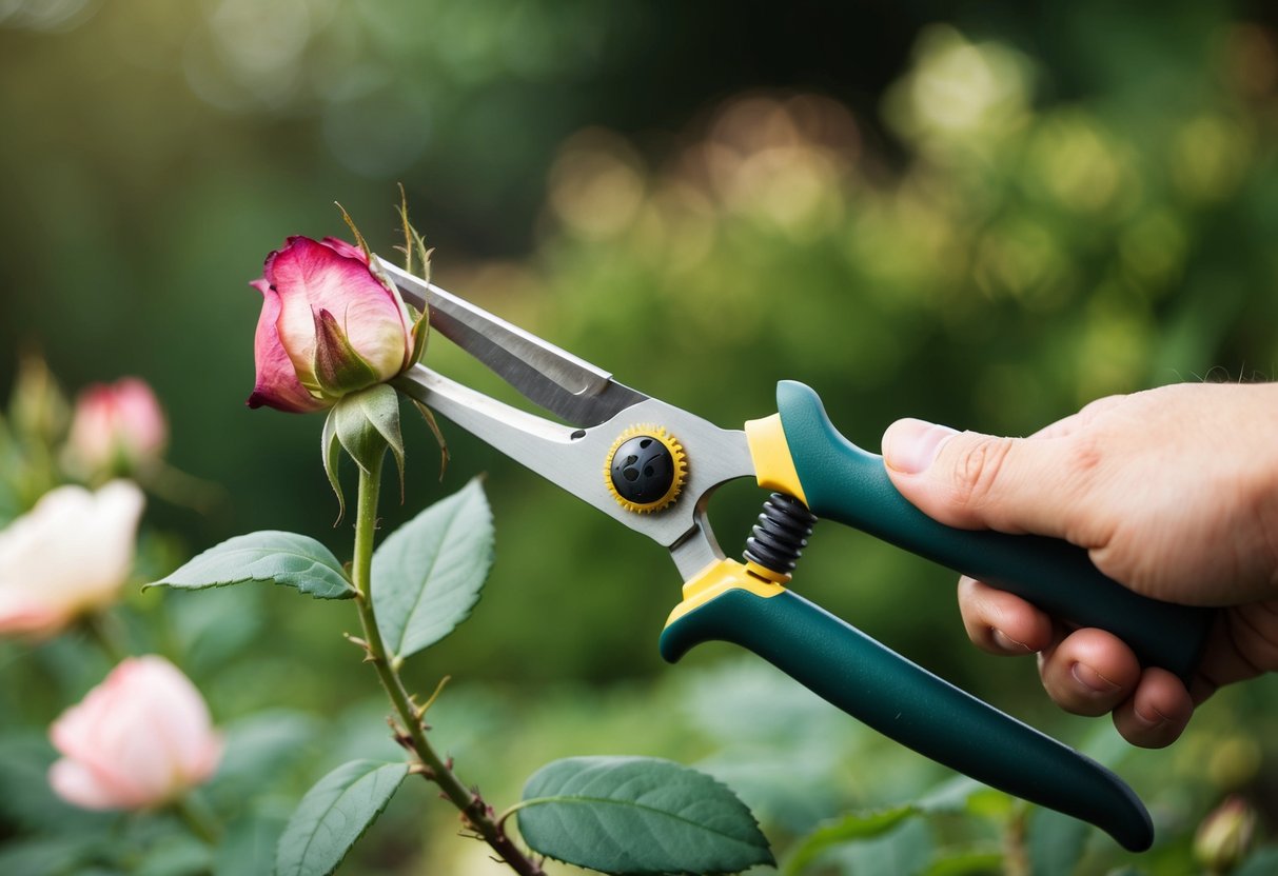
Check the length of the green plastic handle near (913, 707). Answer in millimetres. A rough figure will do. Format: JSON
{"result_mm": 103}
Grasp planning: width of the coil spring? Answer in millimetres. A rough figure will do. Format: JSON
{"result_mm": 12}
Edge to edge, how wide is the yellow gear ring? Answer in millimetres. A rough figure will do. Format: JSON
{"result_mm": 19}
